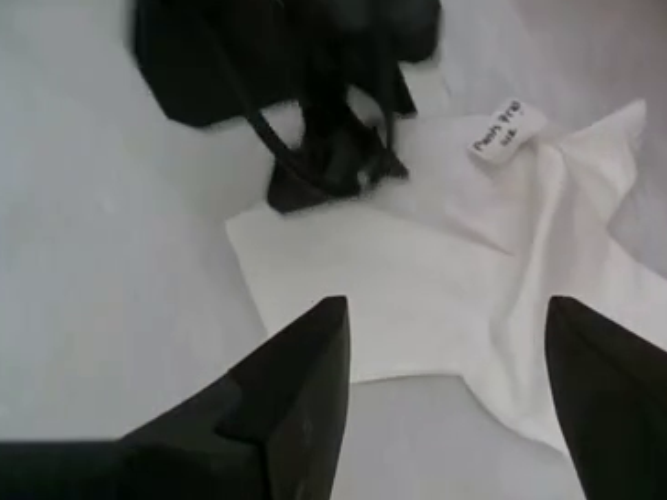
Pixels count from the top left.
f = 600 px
Seen from the camera, the paper label at x=497, y=132 lies at a depth of 42.3 cm.
Relative to the camera, the spot at x=43, y=423 sits at a depth of 43.1 cm.
Checking the spot at x=556, y=378 against the spot at x=70, y=299, the one with less depth is the spot at x=556, y=378.
Measured from the camera, the spot at x=530, y=321 is 39.5 cm away.
Comparing the spot at x=616, y=469 and the spot at x=426, y=323, the more distant object is the spot at x=426, y=323.
The real-world distance between the spot at x=70, y=299 and the paper label at x=497, y=132 is approximately 33.2 cm.
From the viewpoint of this photo, the spot at x=204, y=372 is 42.1 cm away.
